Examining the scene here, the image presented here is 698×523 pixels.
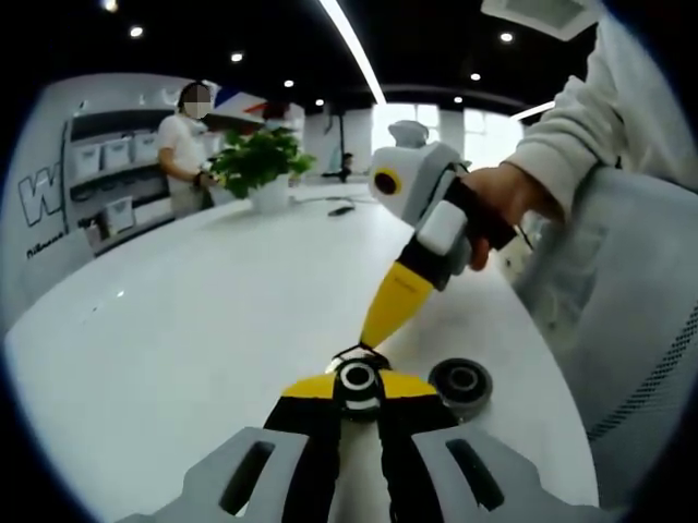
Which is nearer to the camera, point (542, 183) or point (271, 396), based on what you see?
point (271, 396)

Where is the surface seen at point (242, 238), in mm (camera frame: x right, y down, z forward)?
(-248, -65, 468)

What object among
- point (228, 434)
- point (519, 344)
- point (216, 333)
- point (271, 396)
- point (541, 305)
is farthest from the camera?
point (541, 305)

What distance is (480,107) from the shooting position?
3696 millimetres

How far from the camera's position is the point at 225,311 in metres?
0.216

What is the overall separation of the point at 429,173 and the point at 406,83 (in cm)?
472.1

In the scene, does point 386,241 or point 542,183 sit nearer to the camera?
point 542,183

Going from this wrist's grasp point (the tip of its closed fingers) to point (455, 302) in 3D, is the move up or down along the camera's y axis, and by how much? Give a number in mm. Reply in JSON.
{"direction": "up", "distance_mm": 22}

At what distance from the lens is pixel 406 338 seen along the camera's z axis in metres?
0.181

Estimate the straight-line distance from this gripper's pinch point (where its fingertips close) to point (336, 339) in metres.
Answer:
0.069

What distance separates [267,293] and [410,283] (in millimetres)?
182

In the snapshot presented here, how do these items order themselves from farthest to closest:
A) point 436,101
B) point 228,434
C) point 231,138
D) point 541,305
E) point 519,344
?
point 436,101
point 231,138
point 541,305
point 519,344
point 228,434

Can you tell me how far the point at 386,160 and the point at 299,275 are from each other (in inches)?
7.04

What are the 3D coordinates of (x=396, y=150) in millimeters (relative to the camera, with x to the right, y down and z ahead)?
(35, -100, 179)

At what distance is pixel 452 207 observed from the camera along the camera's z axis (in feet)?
0.433

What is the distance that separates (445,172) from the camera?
0.502 feet

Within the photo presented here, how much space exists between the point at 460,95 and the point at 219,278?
215.87 inches

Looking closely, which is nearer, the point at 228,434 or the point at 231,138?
the point at 228,434

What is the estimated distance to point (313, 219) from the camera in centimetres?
58.9

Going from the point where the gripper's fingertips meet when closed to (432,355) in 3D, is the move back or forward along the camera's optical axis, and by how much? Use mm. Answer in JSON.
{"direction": "forward", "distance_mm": 44}

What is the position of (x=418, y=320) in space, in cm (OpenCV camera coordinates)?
(5.7, 4.8, 20.1)

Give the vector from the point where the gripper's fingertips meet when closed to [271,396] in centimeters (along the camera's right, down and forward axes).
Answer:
(-5.9, 2.6, 1.2)

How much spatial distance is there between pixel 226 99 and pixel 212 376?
3.933 metres

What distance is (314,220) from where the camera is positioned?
578mm

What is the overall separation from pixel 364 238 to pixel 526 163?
12.14 inches

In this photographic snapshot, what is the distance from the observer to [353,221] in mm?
556

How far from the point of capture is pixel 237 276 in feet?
0.963
